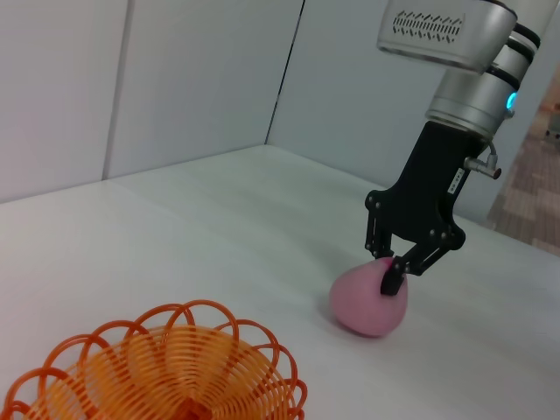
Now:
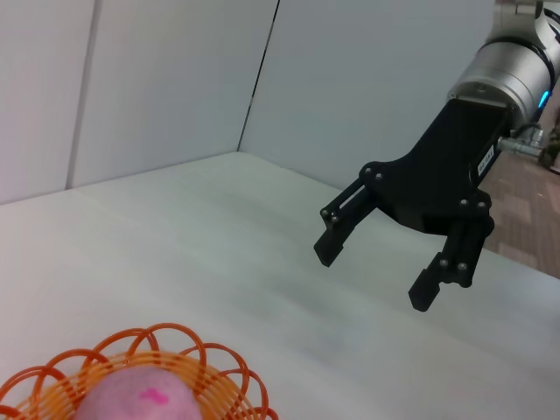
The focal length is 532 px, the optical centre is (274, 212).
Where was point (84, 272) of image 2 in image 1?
[122, 256]
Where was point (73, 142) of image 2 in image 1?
[110, 134]
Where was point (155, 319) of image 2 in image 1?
[189, 300]
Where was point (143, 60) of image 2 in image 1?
[175, 55]
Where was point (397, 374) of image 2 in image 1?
[424, 355]
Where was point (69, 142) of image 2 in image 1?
[106, 134]
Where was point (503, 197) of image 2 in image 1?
[537, 191]
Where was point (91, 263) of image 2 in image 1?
[128, 248]
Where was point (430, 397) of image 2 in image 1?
[456, 377]
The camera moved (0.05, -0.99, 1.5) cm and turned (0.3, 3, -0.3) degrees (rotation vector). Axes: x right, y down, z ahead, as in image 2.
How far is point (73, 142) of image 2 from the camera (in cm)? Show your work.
In image 1: (110, 134)
Lens distortion: small
With the camera's turn undone = (110, 134) rotated by (-0.3, -3, 0.3) degrees = (80, 135)
Parallax in x = 80 − 73 = 7 px, too small to triangulate
Depth by eye ≈ 54.7 cm
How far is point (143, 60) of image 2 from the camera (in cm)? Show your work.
In image 1: (175, 55)
Lens distortion: small
With the camera's turn undone = (175, 55) rotated by (-0.3, -3, 0.3) degrees = (147, 56)
Parallax in x = 147 − 143 = 4 px, too small to triangulate
Depth by eye ≈ 59.3 cm
